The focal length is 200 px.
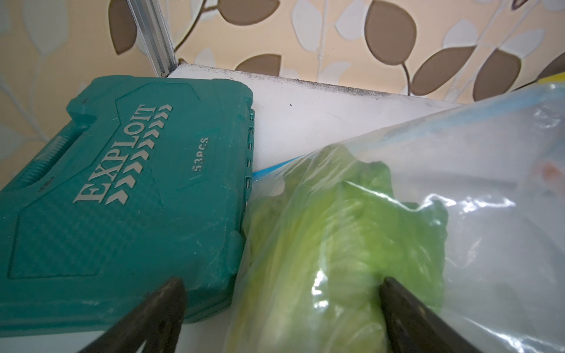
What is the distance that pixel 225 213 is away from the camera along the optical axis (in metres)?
0.141

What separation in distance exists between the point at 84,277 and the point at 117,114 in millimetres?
154

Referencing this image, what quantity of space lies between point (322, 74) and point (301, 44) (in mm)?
69

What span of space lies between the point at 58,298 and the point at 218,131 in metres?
0.150

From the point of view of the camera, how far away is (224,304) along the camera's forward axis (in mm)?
132

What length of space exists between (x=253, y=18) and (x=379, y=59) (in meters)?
0.249

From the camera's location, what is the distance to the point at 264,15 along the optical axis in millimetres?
355

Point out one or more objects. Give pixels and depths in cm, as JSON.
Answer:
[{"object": "green tool case", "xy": [122, 183], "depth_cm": 15.0}]

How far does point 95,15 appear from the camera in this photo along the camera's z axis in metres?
0.279

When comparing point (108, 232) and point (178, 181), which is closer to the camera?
point (108, 232)

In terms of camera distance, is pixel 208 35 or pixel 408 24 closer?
pixel 408 24

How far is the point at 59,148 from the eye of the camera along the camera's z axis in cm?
19.3

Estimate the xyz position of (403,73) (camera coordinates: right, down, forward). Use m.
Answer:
(0.240, -0.188, 0.387)

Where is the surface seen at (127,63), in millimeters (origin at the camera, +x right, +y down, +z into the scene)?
(-271, -185, 344)

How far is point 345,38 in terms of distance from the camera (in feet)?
1.200

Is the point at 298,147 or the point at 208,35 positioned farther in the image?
the point at 208,35

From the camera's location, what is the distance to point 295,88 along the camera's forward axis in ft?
1.220

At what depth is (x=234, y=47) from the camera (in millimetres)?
397
